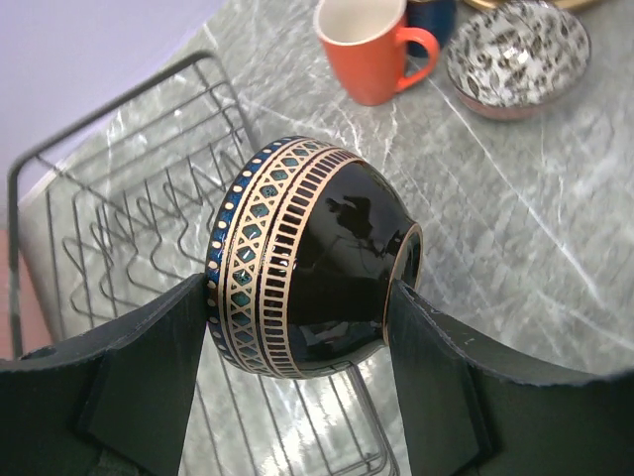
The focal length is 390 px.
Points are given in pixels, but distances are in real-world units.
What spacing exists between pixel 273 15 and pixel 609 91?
40.8cm

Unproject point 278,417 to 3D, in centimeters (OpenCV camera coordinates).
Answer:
(-3.4, 16.2, 35.3)

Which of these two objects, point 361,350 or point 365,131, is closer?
point 361,350

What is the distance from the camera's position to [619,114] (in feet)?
1.16

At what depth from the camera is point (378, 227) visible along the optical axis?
0.14 metres

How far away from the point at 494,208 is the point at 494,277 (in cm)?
6.5

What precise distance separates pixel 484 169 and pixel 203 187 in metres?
0.31

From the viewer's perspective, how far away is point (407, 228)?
6.06 inches

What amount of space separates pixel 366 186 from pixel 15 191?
39.8 cm

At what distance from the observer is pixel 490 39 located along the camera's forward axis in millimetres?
382

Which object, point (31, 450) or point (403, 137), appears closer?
point (31, 450)

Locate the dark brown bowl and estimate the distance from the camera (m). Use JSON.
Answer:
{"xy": [317, 268], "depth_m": 0.130}

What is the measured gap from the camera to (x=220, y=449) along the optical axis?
0.36 metres

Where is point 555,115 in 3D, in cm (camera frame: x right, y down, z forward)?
(23.2, -12.1, 37.1)

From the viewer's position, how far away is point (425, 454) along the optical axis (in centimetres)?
9.1

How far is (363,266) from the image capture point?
136mm

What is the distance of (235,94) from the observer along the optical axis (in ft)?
1.63

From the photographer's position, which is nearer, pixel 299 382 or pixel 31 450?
pixel 31 450
